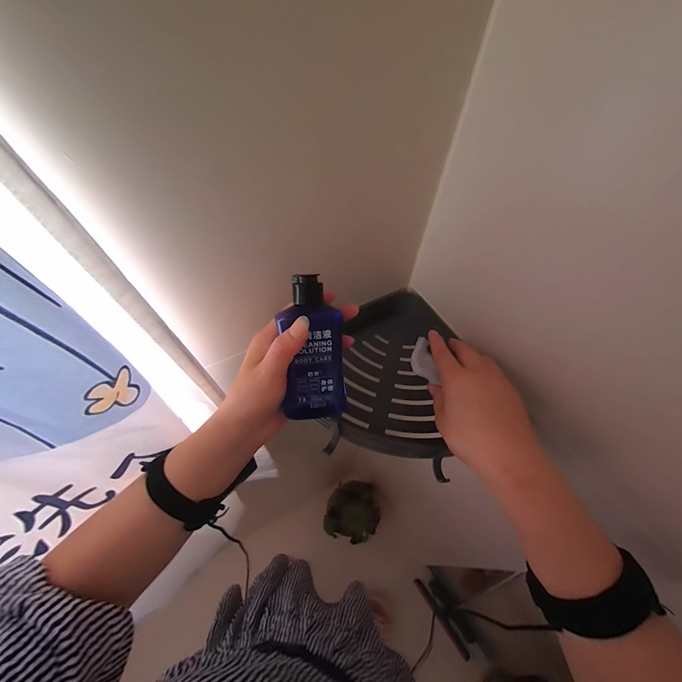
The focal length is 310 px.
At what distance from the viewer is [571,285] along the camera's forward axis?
0.58 m

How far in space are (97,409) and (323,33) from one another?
2.067ft

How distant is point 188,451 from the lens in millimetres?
275

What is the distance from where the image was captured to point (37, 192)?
0.470ft

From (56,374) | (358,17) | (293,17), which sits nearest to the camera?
(56,374)

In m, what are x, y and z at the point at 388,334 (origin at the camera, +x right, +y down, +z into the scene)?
(0.070, -0.010, 0.455)

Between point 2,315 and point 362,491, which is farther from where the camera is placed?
point 362,491

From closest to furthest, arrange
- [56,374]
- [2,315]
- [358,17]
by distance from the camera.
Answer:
[2,315], [56,374], [358,17]

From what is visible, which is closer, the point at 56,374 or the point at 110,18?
the point at 56,374

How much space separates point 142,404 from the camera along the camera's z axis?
0.24 metres

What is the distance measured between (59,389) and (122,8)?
34.9 centimetres

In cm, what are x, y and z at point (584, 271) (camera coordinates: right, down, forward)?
(44.9, -12.8, 56.6)

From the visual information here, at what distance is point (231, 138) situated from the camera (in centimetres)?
47.8

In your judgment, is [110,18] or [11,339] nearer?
[11,339]

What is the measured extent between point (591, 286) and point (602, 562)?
513mm

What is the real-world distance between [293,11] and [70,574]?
2.367 feet

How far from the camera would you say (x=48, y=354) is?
16.1 centimetres

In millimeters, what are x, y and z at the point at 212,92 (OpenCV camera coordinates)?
(-175, -339, 421)

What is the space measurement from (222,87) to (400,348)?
44.2cm

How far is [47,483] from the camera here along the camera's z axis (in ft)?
0.86

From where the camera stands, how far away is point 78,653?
0.707 feet

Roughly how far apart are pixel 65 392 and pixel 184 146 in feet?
1.24

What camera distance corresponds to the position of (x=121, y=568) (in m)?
0.27
